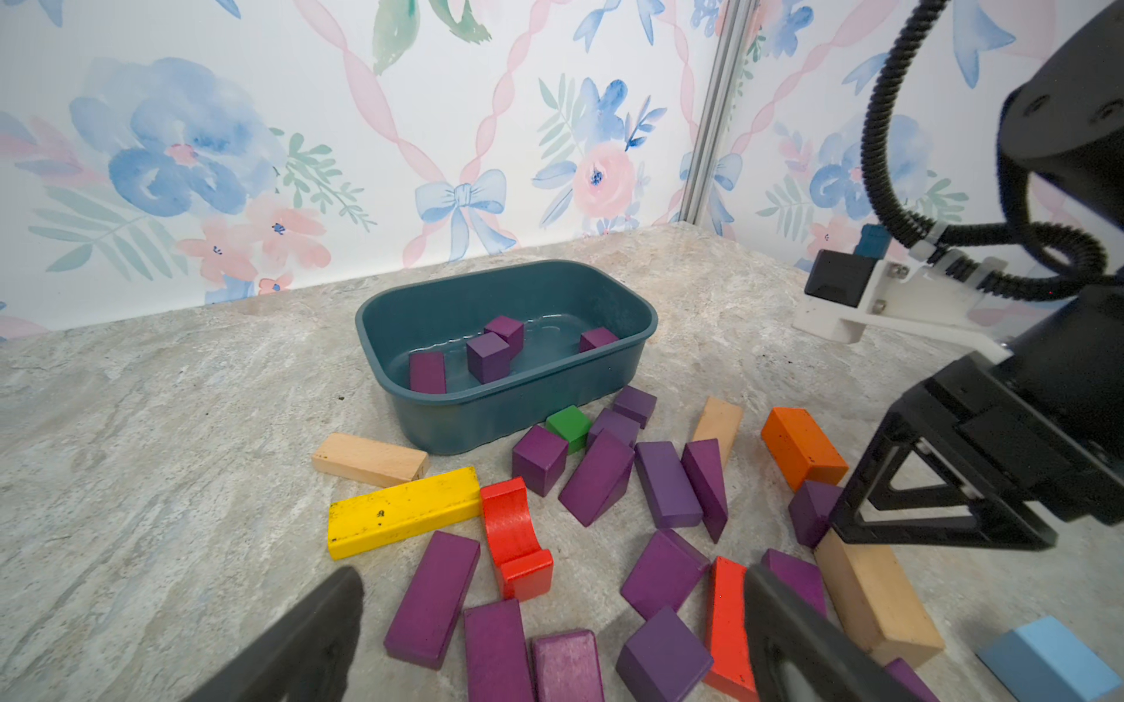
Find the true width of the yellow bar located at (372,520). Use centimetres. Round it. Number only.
3

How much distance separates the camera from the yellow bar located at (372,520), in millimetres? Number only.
237

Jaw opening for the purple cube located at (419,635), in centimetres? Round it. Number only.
3

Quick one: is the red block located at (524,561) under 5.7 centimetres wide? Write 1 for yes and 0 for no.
1

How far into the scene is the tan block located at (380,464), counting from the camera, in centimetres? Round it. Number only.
27

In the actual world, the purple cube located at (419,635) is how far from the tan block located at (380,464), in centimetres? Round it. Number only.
11

